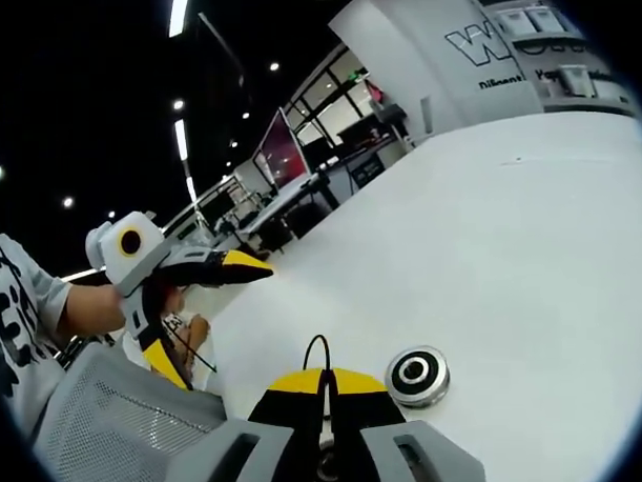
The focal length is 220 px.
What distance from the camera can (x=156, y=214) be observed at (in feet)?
12.56

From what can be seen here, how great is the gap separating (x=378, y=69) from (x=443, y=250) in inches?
103.67

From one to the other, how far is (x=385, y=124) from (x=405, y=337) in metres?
2.66

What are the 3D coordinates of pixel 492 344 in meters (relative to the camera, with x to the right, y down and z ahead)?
(0.116, 0.068, 0.105)

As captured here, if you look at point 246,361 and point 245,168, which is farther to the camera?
point 245,168

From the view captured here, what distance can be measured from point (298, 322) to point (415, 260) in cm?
16.0

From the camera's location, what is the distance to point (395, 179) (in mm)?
574

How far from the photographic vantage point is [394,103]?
2093 millimetres

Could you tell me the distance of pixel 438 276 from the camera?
0.20 m

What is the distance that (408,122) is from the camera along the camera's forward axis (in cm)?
210.5

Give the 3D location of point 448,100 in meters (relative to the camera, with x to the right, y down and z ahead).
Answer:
(1.165, -1.347, 1.531)

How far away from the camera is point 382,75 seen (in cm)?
192.9

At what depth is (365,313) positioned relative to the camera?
213 mm

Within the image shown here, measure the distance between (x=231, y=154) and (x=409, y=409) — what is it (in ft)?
16.63

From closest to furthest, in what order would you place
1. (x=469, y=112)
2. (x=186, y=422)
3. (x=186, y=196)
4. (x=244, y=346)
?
(x=186, y=422)
(x=244, y=346)
(x=469, y=112)
(x=186, y=196)

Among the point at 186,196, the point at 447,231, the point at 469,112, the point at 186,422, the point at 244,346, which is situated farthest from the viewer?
the point at 186,196

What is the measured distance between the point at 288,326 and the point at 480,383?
23.1 centimetres

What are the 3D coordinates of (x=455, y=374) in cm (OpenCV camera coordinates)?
(8.8, 8.5, 10.7)

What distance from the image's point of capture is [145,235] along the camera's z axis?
6.71 inches

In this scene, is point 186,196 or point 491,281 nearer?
point 491,281

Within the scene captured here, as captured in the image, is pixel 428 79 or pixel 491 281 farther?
pixel 428 79

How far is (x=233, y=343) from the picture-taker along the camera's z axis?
1.022 feet

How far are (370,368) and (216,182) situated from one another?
553.3 centimetres
